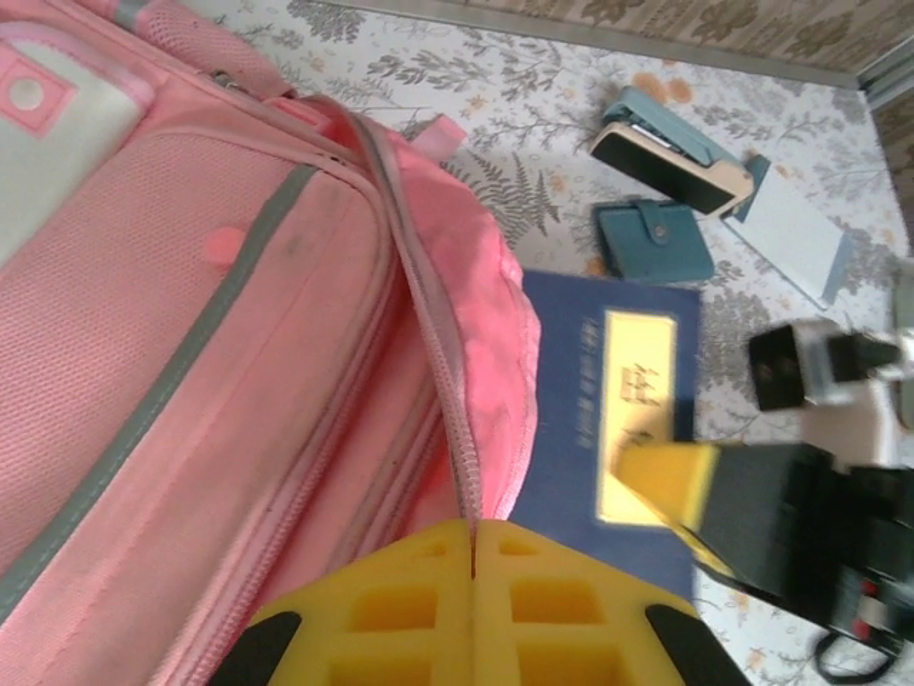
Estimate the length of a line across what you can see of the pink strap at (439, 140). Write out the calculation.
Actual span ~ 2.9 cm
Endpoints: (426, 127), (453, 154)
Span in pixels = sqrt((453 - 426)**2 + (154 - 127)**2) = 38 px
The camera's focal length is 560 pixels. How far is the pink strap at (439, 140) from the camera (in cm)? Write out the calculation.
Distance = focal length * actual span / span in pixels = 560 * 2.9 / 38 = 42.7 cm
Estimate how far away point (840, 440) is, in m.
0.248
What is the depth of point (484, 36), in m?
0.490
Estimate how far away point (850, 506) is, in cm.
21.5
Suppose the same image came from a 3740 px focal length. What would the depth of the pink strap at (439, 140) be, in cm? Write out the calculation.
Distance = focal length * actual span / span in pixels = 3740 * 2.9 / 38 = 285.4 cm
